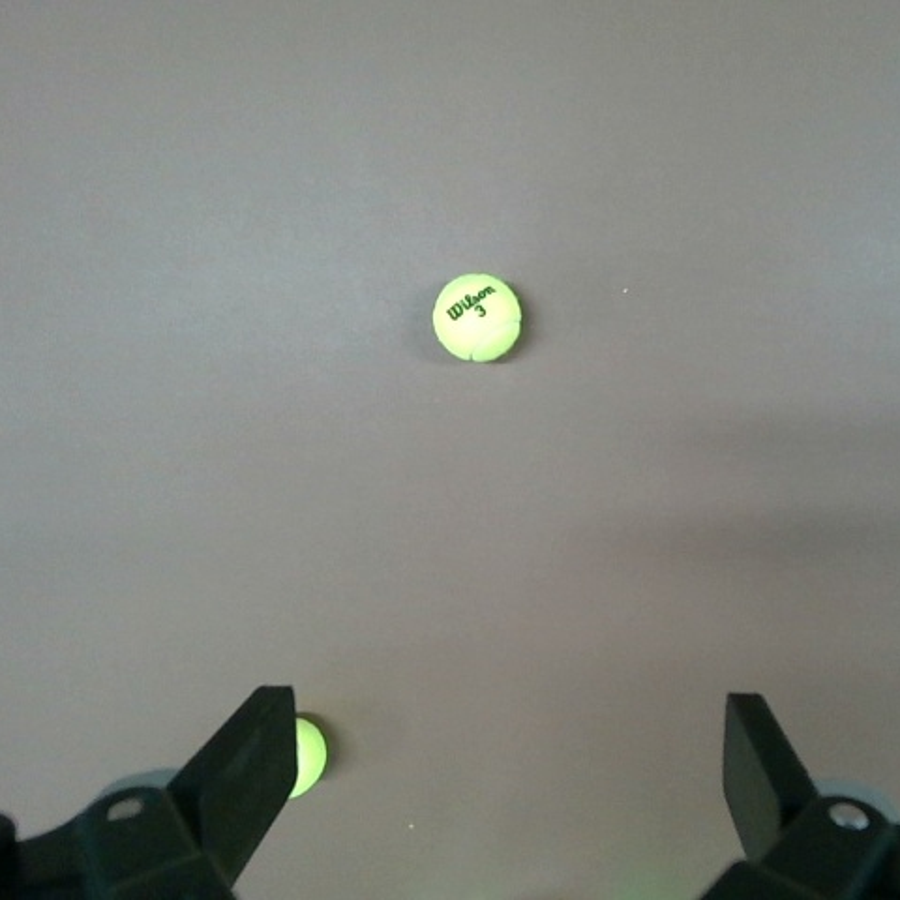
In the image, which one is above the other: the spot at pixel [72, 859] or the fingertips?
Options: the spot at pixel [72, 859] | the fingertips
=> the fingertips
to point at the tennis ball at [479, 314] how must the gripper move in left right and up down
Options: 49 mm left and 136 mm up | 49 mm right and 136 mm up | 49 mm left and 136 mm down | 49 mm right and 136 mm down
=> 49 mm left and 136 mm up
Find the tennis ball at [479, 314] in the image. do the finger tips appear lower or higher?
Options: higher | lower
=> lower
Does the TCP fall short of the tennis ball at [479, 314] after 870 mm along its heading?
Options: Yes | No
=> No
